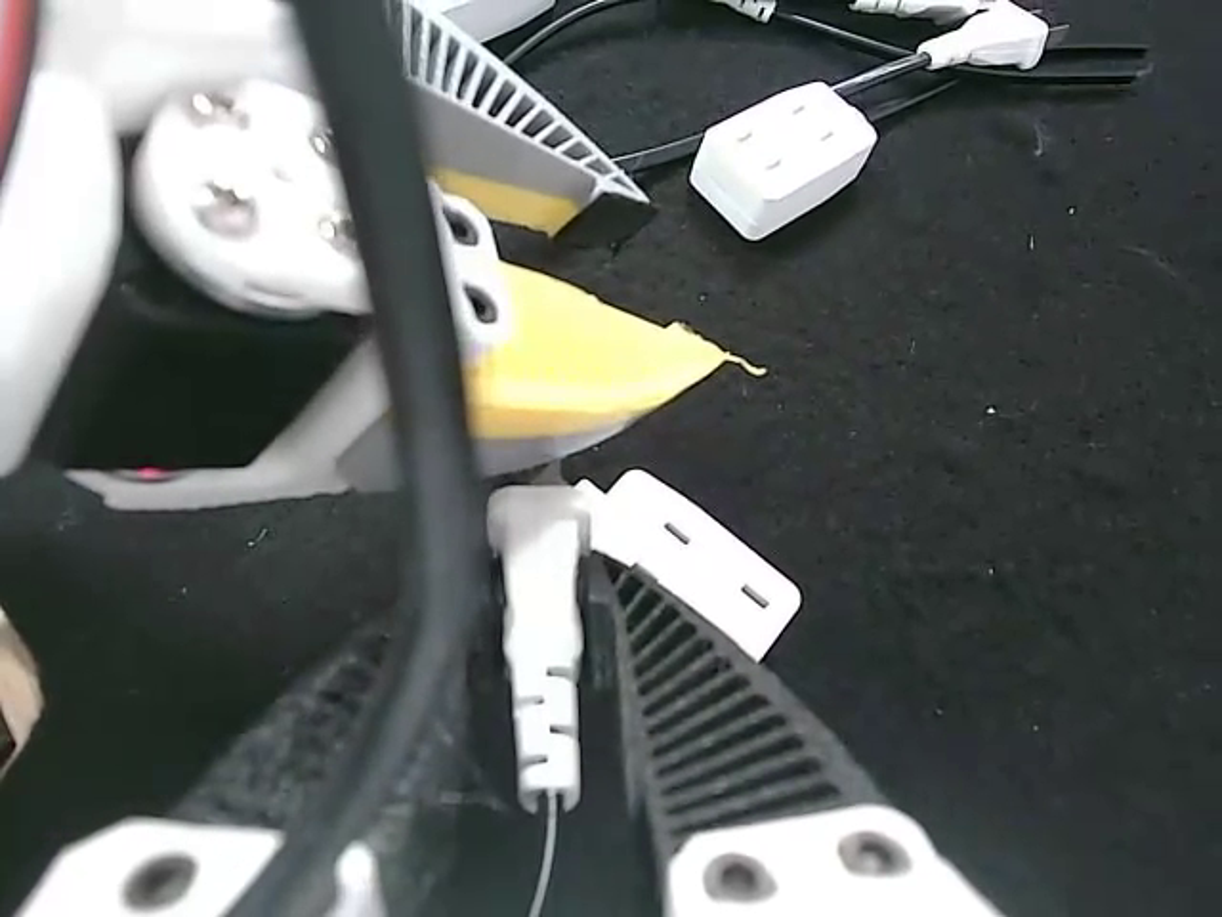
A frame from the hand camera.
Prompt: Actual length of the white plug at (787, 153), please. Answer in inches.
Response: The object referred to as the white plug at (787, 153) is roughly 2.0 in long.

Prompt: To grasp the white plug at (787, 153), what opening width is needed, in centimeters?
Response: A gripper closing on the white plug at (787, 153) needs an opening of about 3.2 cm.

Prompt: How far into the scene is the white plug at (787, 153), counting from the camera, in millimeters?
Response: The camera sees the white plug at (787, 153) at a depth of 236 mm.

